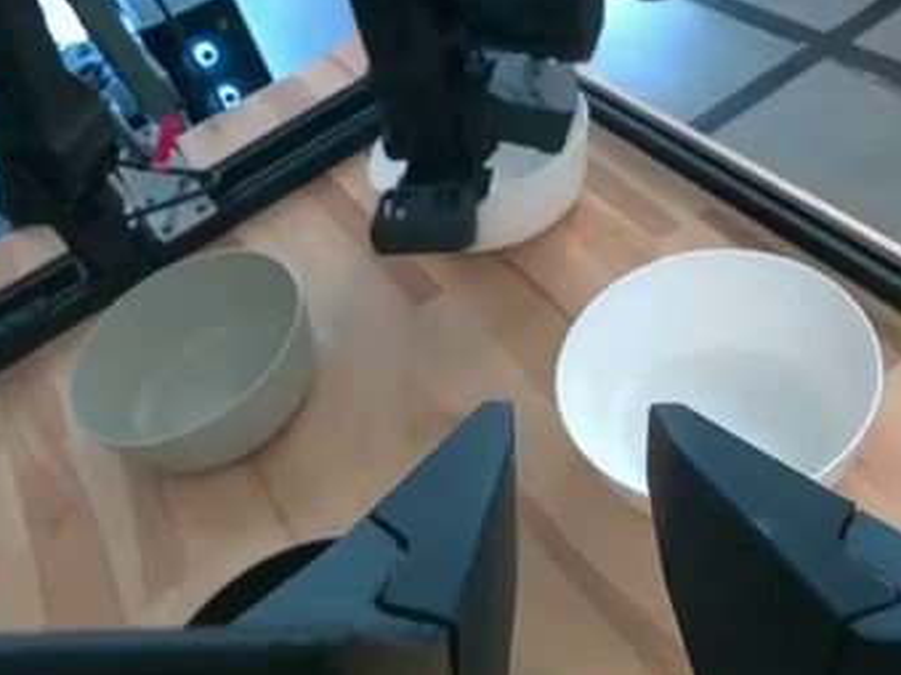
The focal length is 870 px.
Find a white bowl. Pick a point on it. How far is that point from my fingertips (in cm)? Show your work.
Where the fingertips would meet: pixel (605, 438), depth ≈ 10.9 cm
White bowl: pixel (726, 333), depth ≈ 49.6 cm
Ahead = object depth - fingertip depth = 49.6 - 10.9 = 38.7 cm
Right of the fingertips ≈ 10.7 cm
Down from the fingertips ≈ 0.6 cm
Distance = √(ahead² + right² + down²) = √(38.7² + 10.7² + 0.6²) = 40.2 cm
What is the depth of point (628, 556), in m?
0.440
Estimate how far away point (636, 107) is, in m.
0.674
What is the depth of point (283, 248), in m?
0.691
